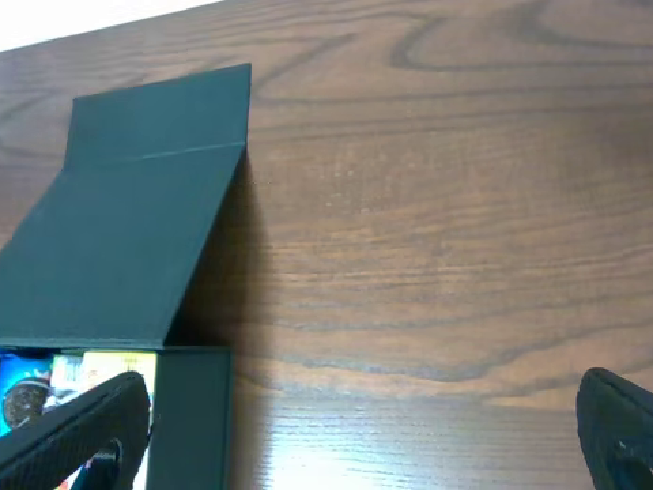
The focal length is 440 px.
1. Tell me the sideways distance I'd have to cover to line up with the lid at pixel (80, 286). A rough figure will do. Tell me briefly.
Just about 199 mm left.
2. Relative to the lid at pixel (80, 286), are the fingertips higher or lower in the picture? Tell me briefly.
In the picture, the fingertips appear lower than the lid at pixel (80, 286).
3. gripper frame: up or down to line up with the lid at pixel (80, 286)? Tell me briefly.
Move down.
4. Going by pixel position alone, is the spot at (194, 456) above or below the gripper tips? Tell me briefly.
The spot at (194, 456) appears below the gripper tips in the image.
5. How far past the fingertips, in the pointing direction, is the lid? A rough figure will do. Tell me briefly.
199 mm along the approach axis.
